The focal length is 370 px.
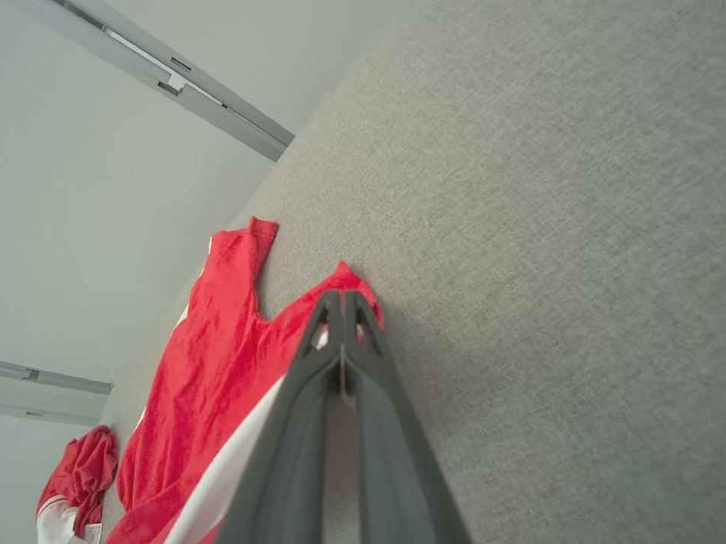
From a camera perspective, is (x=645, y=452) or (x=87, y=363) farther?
(x=87, y=363)

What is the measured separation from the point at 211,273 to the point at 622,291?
0.33 meters

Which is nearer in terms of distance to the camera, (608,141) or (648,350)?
(648,350)

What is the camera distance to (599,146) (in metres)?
0.15

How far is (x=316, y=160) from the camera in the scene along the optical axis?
1.062 feet

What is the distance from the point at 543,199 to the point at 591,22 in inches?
3.57

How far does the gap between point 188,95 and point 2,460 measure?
0.99 metres

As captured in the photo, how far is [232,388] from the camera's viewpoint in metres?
0.26

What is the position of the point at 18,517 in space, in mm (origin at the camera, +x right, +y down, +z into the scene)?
(-818, 588, 788)

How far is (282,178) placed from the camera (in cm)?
37.2

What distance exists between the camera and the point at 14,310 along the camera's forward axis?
0.79m

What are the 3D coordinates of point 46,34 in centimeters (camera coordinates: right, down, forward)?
(-47.4, -35.9, 50.2)

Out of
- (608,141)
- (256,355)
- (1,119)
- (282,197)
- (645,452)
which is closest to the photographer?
(645,452)

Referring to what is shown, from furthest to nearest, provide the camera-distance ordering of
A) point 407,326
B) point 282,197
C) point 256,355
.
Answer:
1. point 282,197
2. point 256,355
3. point 407,326

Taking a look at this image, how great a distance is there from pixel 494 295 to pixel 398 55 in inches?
8.78

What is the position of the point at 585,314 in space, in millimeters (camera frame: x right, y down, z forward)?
(75, 14, 133)

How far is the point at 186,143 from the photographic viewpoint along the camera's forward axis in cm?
66.7

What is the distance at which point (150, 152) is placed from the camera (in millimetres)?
657

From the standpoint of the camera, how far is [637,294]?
12.4 cm

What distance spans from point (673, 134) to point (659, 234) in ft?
0.12

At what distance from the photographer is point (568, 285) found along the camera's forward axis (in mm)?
140

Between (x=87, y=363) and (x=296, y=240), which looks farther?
(x=87, y=363)

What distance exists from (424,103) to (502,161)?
8.5cm
